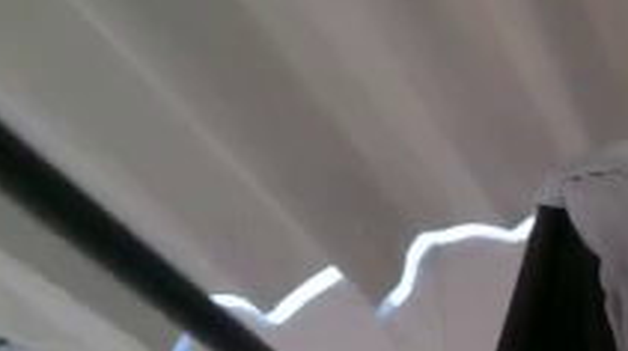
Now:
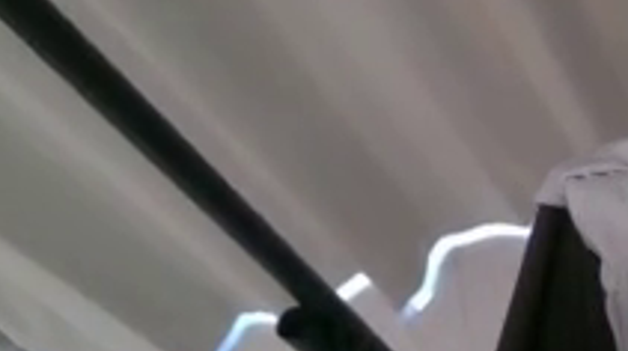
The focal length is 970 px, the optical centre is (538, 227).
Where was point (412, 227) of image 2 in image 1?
[390, 225]
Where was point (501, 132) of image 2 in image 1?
[492, 138]
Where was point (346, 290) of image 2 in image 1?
[318, 281]
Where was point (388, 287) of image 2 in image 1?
[363, 283]
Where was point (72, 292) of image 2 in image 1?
[33, 276]
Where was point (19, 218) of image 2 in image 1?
out of view
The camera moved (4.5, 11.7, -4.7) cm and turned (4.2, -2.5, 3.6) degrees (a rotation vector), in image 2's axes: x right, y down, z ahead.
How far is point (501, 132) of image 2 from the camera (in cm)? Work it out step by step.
Match in image 1: (492, 138)
Lens distortion: small
Without the rotation = (492, 138) rotated by (-4.2, 2.5, -3.6) degrees = (531, 211)
Parallax in y = 211 - 132 = 79 px
Pixels from centre = 211 - 227 = -16 px
Depth = (focal length * move down - pixels from centre * move ahead) / parallax = (970 * 11.7 - (-16) * (-4.7)) / 79 = (11349 - 75.2) / 79 = 11273.8 / 79 = 142.7 cm
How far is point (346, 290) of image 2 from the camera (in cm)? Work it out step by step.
Match in image 1: (318, 281)
Lens distortion: small
Without the rotation = (318, 281) rotated by (-4.2, 2.5, -3.6) degrees = (367, 364)
Parallax in y = 364 - 290 = 74 px
Pixels from centre = 364 - 227 = 137 px
Depth = (focal length * move down - pixels from centre * move ahead) / parallax = (970 * 11.7 - 137 * (-4.7)) / 74 = (11349 - (-643.9)) / 74 = 11992.9 / 74 = 162.1 cm
